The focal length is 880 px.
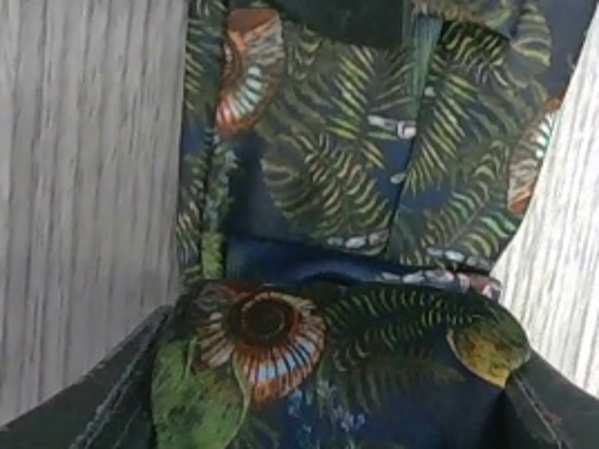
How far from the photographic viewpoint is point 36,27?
144 millimetres

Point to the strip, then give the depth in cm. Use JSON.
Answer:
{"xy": [414, 128], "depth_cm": 13.2}

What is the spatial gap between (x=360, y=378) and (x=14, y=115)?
78 millimetres

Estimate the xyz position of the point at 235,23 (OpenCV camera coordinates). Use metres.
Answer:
(-0.009, -0.030, 0.131)

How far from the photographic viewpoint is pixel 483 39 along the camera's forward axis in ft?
0.407

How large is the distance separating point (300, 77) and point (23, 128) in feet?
0.161

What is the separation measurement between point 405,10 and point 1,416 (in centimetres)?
10.3

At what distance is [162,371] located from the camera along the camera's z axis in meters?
0.110

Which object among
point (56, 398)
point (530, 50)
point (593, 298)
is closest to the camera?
point (56, 398)

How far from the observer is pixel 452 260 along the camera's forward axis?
136mm

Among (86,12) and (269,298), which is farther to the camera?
(86,12)

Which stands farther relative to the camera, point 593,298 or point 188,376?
point 593,298

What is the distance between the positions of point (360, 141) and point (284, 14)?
23mm

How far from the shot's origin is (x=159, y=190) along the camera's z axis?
150mm

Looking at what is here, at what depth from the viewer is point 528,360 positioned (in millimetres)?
113

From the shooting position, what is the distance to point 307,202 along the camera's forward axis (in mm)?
137

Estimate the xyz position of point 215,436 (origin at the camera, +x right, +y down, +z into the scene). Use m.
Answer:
(-0.010, 0.025, 0.103)

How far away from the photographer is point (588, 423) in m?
0.091
